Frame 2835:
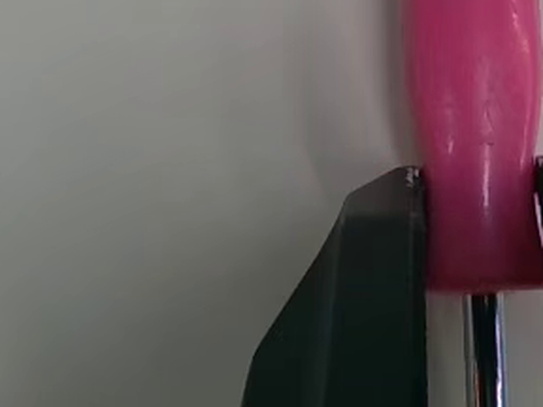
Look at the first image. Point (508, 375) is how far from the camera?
97 mm.
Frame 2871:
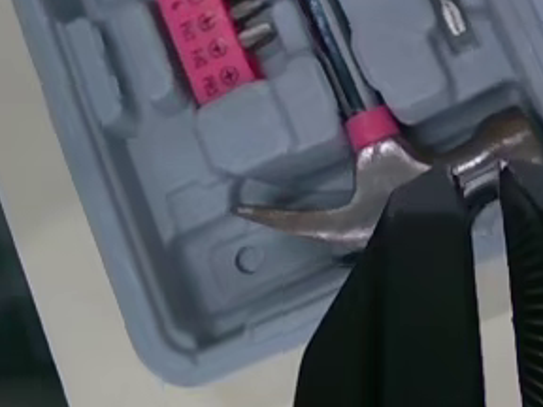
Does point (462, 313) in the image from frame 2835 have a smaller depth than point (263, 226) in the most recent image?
Yep.
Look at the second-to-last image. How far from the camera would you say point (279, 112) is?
113 mm.
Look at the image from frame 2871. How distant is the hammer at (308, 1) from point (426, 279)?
128 mm.
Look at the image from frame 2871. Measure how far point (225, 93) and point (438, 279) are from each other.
126 mm.
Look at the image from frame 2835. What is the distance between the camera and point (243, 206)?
111 mm.
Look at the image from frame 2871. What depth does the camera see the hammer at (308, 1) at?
183 mm.
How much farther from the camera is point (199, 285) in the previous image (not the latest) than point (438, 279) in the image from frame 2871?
39 mm.
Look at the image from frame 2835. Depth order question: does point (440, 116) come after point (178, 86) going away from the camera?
Nope.
